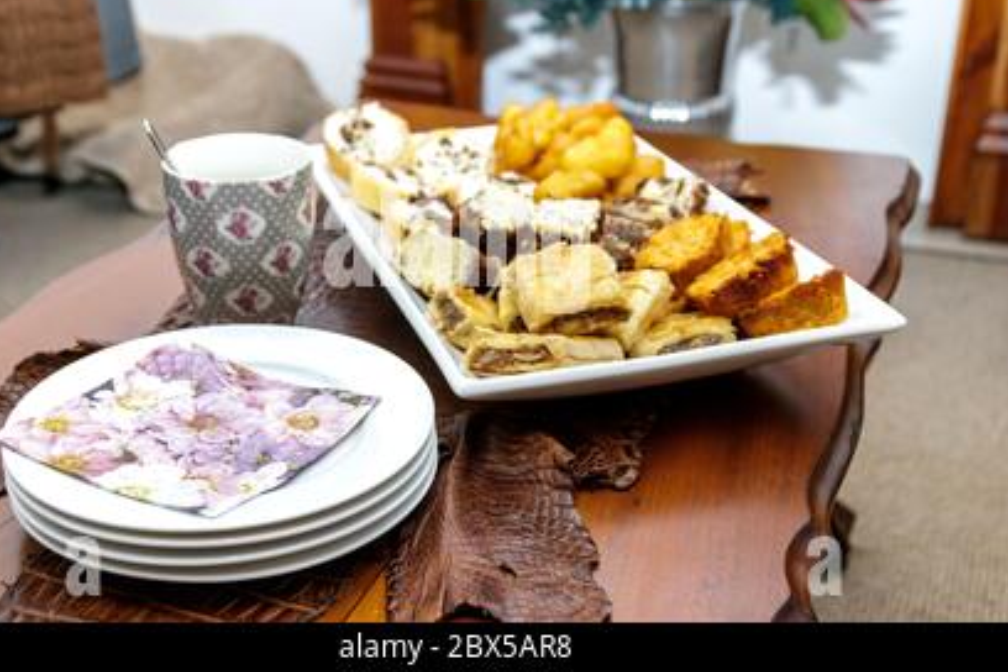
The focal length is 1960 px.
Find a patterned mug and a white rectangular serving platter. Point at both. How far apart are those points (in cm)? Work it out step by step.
Patterned mug: pixel (240, 226), depth ~ 106.3 cm
White rectangular serving platter: pixel (616, 369), depth ~ 99.1 cm
Offset in the image plane ~ 21.1 cm
Depth offset = 106.3 - 99.1 = 7.2 cm
Straight-line distance = sqrt(offset in the image plane**2 + depth offset**2) = sqrt(21.1**2 + 7.2**2) = 22.3 cm
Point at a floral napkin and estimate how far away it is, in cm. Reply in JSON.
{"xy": [189, 431], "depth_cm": 95.7}
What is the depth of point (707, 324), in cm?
102.8
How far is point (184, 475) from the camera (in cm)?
91.6
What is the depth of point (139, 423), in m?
0.960
